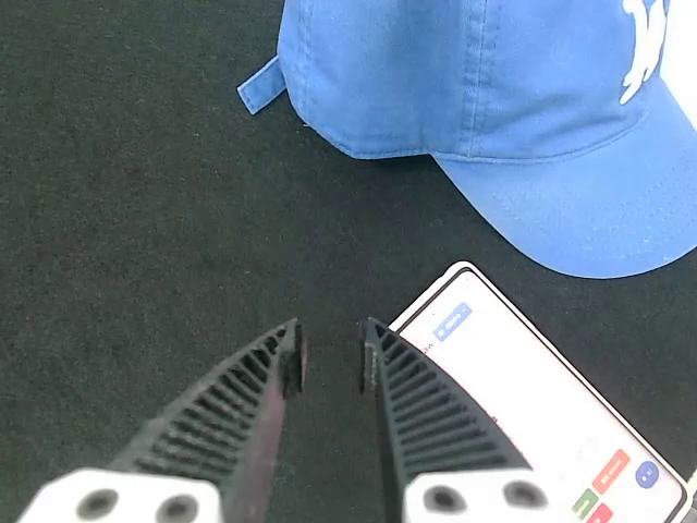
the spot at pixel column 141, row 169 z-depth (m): 0.245
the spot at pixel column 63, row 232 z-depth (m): 0.237
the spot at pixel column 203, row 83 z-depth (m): 0.255
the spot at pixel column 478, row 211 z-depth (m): 0.254
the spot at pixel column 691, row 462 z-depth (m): 0.245
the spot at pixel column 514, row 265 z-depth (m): 0.255
